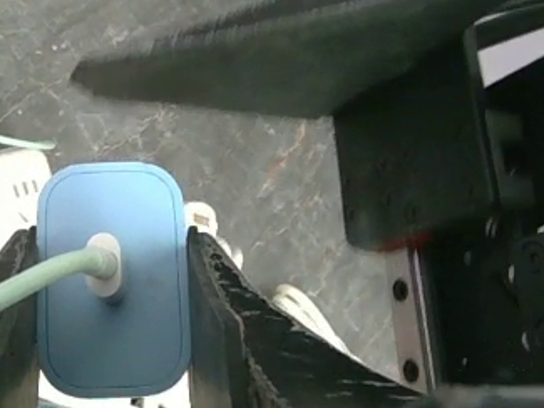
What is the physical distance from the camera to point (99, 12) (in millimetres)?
495

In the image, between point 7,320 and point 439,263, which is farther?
point 439,263

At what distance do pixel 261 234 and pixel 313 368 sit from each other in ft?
1.616

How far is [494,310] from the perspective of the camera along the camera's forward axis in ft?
0.564

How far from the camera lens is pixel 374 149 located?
0.198m

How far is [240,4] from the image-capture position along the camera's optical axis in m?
0.607

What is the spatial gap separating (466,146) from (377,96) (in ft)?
0.107

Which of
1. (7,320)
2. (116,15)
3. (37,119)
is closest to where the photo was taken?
(7,320)

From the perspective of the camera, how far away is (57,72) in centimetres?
46.0

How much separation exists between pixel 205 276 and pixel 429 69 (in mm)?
94

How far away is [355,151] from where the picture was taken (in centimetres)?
20.3

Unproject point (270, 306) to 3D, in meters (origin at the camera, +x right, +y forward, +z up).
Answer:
(-0.001, 0.105, -0.014)

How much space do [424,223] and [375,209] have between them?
0.017 m

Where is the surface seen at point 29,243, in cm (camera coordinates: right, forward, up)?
(-4.4, 12.8, -0.7)

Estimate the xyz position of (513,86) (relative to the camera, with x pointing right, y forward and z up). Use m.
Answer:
(0.054, 0.180, 0.028)

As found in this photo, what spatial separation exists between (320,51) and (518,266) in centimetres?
6.2

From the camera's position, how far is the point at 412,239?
0.617 ft

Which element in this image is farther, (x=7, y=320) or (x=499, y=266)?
(x=499, y=266)

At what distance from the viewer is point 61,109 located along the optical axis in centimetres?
45.7

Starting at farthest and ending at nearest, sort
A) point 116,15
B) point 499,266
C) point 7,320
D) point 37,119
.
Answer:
point 116,15
point 37,119
point 499,266
point 7,320

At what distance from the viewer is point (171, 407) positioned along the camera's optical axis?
438 mm

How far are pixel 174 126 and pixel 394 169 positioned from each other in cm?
35.6

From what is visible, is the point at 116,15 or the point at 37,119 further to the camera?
the point at 116,15
